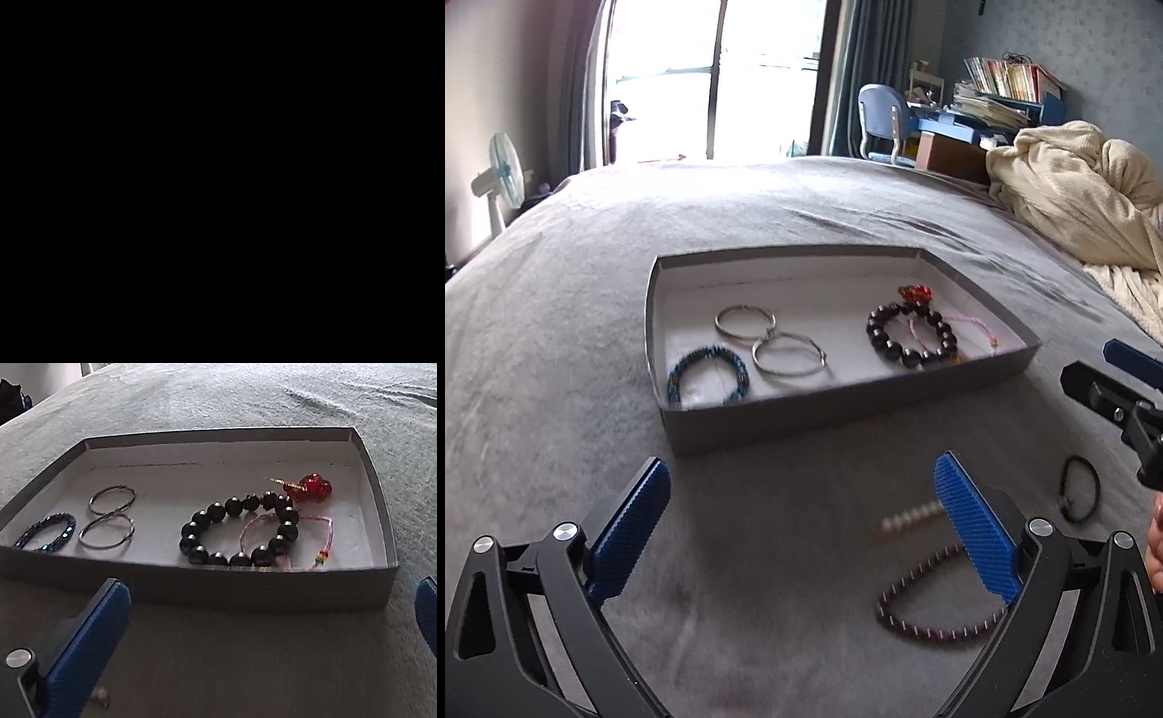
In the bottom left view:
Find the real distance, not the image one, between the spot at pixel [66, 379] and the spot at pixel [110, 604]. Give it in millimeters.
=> approx. 2081 mm
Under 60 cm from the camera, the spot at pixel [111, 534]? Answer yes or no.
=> yes
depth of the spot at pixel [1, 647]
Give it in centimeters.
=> approx. 20.0 cm
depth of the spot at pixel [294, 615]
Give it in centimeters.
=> approx. 20.1 cm
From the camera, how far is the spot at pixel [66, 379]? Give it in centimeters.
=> approx. 177.4 cm
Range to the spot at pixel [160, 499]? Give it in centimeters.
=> approx. 32.0 cm
